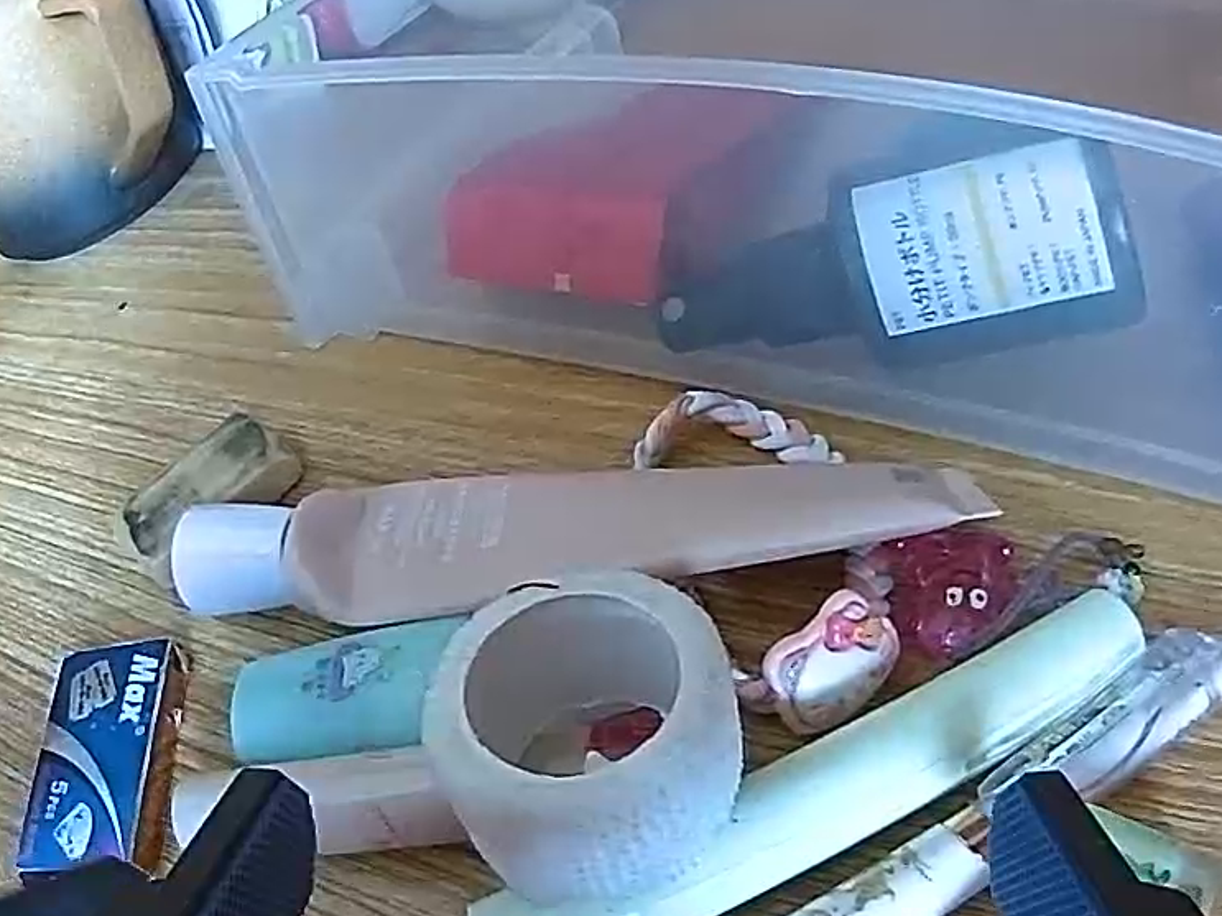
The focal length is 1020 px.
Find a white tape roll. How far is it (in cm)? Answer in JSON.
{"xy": [568, 655], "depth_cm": 13.1}
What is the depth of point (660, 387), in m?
0.212
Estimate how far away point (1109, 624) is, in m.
0.142
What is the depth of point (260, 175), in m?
0.202
